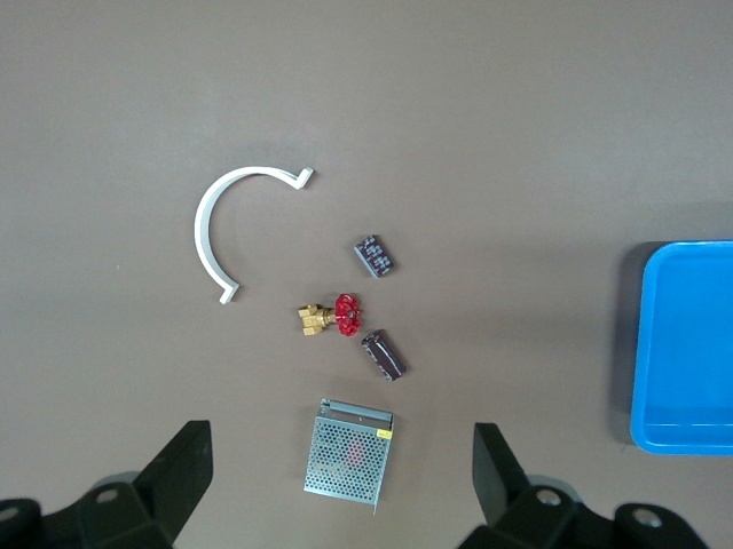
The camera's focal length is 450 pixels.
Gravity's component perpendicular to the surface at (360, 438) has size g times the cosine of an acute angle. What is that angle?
Approximately 1 degree
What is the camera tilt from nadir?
Approximately 11 degrees
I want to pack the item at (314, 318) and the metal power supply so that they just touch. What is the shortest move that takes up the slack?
Approximately 9.6 centimetres
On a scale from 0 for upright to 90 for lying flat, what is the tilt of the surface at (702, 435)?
Approximately 33 degrees
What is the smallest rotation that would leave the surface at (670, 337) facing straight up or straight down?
Approximately 1 degree
